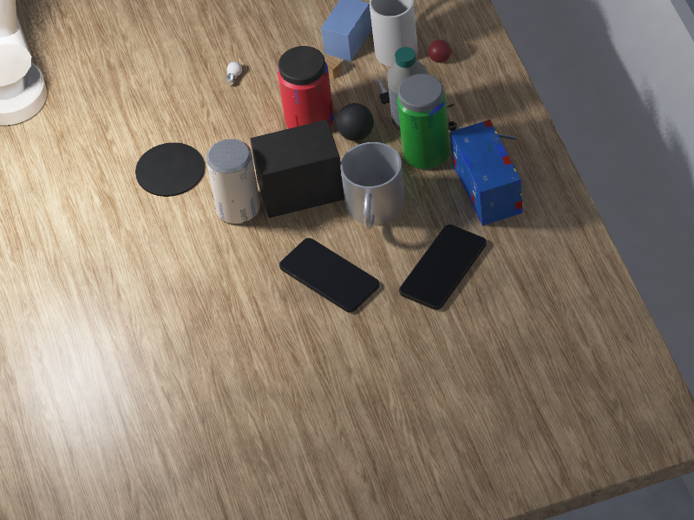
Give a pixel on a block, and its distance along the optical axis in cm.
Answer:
(334,67), 429.9 cm

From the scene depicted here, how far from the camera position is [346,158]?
4103 mm

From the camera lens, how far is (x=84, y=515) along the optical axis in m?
3.840

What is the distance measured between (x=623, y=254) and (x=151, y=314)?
1.075 m

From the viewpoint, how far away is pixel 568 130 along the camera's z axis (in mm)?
4938

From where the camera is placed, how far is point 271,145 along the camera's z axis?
13.472 ft

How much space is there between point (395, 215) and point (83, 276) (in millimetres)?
463

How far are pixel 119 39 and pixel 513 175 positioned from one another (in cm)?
72.3

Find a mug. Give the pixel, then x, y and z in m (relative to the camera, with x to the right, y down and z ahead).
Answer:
[373, 184], at (0.039, -0.112, 4.166)

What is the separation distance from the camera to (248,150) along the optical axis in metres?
4.071

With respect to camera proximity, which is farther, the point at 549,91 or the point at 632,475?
the point at 549,91

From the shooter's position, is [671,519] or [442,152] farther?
[671,519]

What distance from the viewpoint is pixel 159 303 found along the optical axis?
13.329 ft

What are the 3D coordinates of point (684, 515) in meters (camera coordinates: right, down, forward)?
(0.579, 0.438, 4.833)

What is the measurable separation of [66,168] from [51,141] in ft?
0.203

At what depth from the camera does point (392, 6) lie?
430.5 cm

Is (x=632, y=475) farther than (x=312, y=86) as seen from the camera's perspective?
No

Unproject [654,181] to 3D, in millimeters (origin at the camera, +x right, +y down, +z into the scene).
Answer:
(486, -124, 4458)

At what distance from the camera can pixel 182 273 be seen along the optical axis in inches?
161.20
